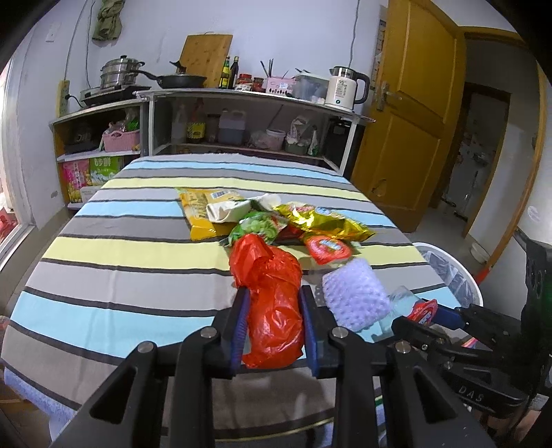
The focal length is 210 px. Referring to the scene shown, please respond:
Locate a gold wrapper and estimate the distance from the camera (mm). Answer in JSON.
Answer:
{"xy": [328, 224], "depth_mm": 226}

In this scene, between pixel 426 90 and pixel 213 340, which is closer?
pixel 213 340

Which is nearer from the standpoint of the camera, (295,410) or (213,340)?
(213,340)

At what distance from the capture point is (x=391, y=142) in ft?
3.414

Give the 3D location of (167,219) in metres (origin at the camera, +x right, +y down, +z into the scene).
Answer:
(-0.147, -0.024, 0.267)

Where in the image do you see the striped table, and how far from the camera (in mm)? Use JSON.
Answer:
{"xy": [121, 248], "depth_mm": 204}

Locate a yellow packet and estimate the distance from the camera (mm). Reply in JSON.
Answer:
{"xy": [199, 210], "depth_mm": 269}

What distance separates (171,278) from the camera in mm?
188

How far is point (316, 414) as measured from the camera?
0.103 meters

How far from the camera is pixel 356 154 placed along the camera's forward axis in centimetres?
112.6

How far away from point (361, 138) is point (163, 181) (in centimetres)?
113.3

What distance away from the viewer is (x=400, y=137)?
1.021 m

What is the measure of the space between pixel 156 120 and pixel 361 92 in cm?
107.1

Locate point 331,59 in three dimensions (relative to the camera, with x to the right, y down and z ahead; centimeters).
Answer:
(39.3, -118.6, 101.0)

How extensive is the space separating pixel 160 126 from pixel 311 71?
3.259 ft

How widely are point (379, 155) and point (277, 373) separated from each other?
1284 mm

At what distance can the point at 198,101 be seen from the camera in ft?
3.242

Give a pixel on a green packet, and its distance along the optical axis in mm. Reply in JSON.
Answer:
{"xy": [259, 224], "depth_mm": 200}

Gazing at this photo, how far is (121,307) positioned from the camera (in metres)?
0.145

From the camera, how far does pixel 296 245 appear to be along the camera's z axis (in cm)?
25.7

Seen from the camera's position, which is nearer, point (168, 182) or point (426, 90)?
point (168, 182)

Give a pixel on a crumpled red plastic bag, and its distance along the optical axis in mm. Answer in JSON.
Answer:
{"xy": [268, 276], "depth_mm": 114}
